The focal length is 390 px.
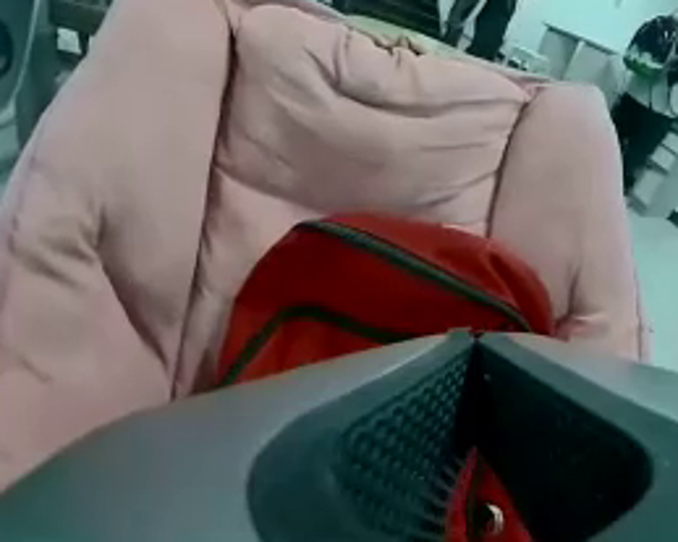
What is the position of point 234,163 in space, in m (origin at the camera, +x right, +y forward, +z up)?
(-0.119, 0.442, 0.113)

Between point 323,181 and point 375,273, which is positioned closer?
point 375,273

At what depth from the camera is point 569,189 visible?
429mm

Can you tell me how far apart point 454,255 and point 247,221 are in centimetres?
23.8

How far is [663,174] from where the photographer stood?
2264mm

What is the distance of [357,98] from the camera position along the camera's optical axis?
1.371 ft

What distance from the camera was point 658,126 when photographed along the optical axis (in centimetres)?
208.1

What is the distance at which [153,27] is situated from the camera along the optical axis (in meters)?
0.344

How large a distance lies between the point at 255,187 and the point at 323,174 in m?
0.077

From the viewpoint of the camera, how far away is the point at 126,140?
1.135 ft

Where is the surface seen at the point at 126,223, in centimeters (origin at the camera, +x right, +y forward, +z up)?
(-19.1, 36.2, 3.4)

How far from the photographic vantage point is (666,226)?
244.2 cm

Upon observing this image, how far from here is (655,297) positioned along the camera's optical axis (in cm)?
176.8

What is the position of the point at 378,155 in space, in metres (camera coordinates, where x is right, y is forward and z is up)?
(0.041, 0.439, 0.129)

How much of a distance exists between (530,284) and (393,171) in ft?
0.699

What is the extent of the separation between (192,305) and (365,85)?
0.304 m

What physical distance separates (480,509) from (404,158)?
1.203 ft

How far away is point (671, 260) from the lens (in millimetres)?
2070

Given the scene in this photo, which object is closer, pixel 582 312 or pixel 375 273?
pixel 375 273

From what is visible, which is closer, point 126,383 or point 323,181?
point 126,383

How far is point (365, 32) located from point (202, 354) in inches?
16.06
